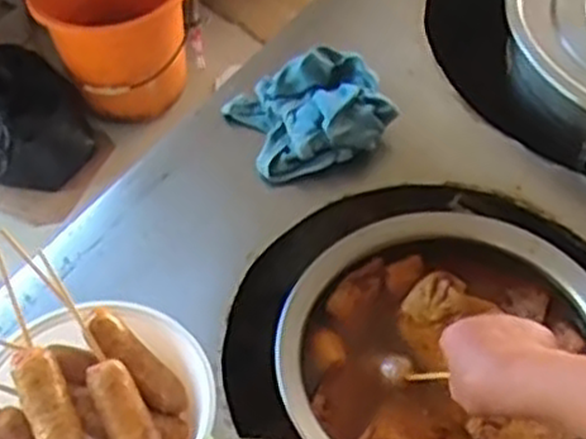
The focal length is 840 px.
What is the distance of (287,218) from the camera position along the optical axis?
764 millimetres

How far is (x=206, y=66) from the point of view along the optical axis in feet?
6.274

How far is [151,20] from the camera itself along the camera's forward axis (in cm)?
168.3

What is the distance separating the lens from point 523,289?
0.755 m

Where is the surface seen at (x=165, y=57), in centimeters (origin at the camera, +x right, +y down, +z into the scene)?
(-26.4, -33.4, 173.3)

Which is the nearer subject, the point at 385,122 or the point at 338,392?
the point at 338,392

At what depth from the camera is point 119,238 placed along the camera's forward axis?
0.742 meters

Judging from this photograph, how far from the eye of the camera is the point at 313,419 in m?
0.657

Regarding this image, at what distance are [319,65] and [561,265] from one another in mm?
300

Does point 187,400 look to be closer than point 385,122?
Yes

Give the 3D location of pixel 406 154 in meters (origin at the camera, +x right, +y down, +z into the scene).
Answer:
(0.111, -0.063, 0.819)

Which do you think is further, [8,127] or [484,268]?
[8,127]

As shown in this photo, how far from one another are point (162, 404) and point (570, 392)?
11.03 inches

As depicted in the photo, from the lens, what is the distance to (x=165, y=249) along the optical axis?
74.3cm

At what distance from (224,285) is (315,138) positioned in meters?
0.162

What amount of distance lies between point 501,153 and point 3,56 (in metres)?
1.136

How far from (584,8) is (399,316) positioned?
38.3 cm

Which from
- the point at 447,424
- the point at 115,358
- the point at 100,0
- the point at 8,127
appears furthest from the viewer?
the point at 100,0

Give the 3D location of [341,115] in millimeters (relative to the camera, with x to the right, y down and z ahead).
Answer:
(44, -96, 772)

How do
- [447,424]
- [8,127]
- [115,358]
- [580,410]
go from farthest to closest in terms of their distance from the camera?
[8,127] > [447,424] > [115,358] > [580,410]

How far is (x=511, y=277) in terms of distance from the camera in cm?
76.1

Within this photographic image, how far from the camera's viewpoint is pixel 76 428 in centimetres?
56.0

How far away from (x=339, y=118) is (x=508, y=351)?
0.292m
